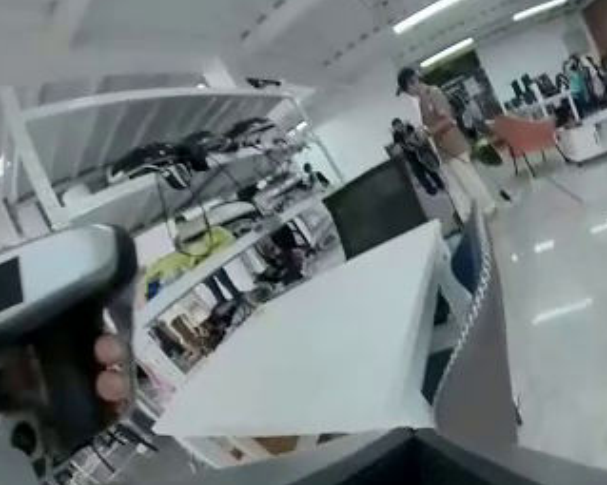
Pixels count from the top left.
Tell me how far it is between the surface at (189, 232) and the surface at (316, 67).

approx. 4.18 m

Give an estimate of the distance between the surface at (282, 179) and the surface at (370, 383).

approx. 1.97 m

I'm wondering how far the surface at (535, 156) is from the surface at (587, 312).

approx. 3.77 m

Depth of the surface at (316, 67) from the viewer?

approx. 4.60 m

